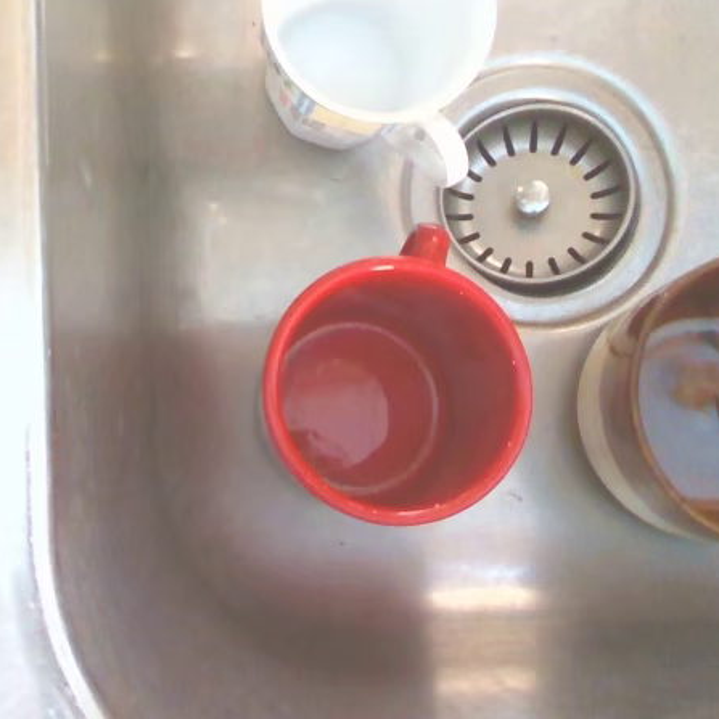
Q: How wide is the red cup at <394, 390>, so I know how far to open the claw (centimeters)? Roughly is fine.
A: Roughly 9 centimeters.
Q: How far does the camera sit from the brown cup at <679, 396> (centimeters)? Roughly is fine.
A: Roughly 43 centimeters.
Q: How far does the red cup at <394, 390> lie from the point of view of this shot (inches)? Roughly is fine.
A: Roughly 17 inches.
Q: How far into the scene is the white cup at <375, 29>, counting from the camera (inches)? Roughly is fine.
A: Roughly 16 inches.
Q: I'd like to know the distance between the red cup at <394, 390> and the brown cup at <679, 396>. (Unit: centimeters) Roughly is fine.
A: Roughly 13 centimeters.
